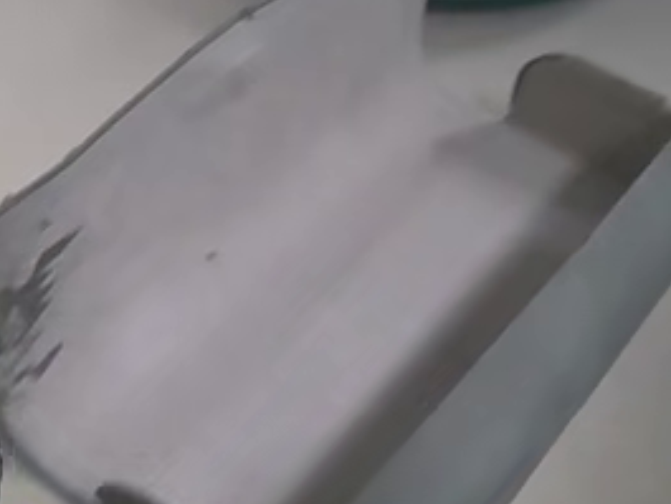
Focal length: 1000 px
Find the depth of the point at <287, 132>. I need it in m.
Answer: Depth: 0.240 meters.
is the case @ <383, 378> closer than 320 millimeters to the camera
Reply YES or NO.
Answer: YES
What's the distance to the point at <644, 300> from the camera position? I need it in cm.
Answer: I'd say 20.6 centimeters.
